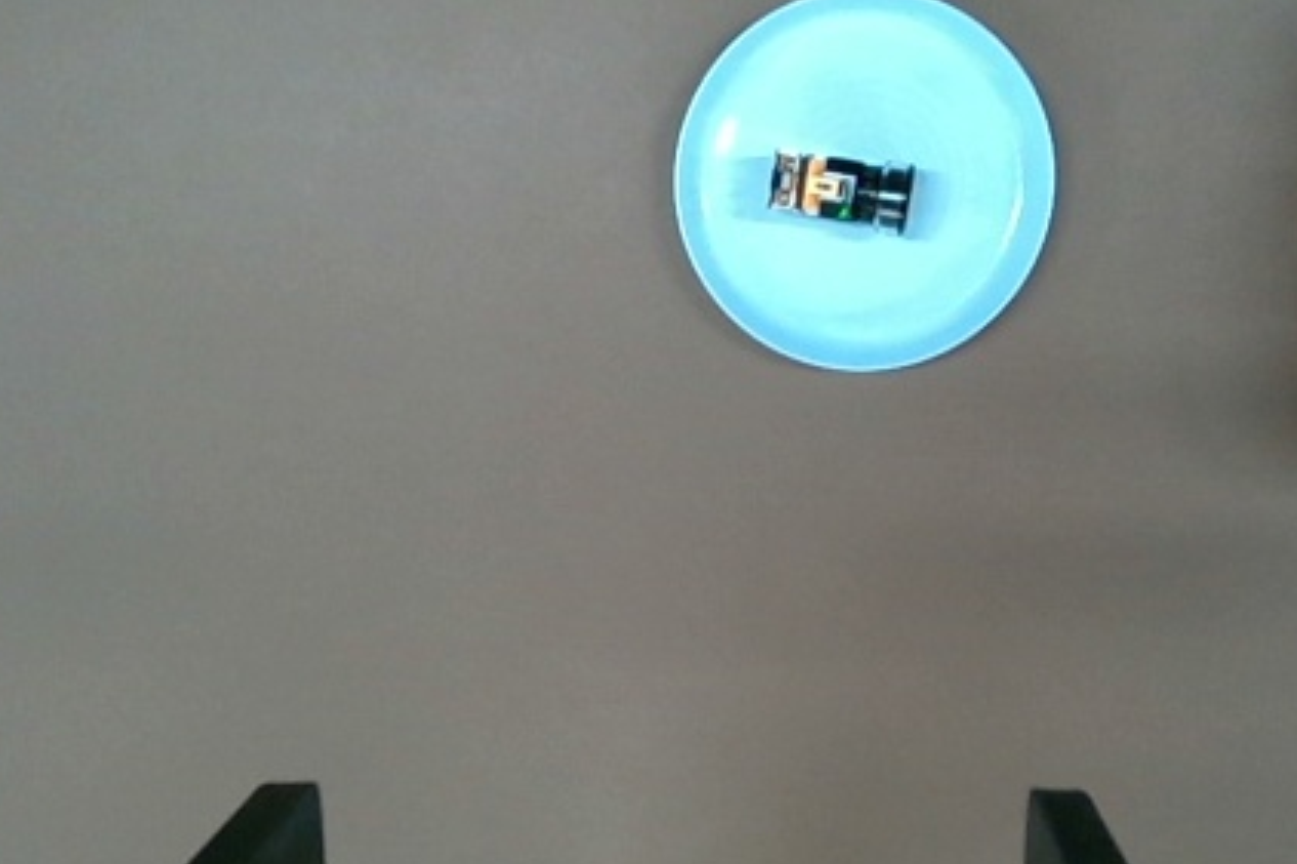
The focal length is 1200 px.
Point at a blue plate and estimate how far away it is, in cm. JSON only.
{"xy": [874, 75], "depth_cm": 58.3}
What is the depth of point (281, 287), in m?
0.625
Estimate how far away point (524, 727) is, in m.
0.658
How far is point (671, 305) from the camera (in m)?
0.616
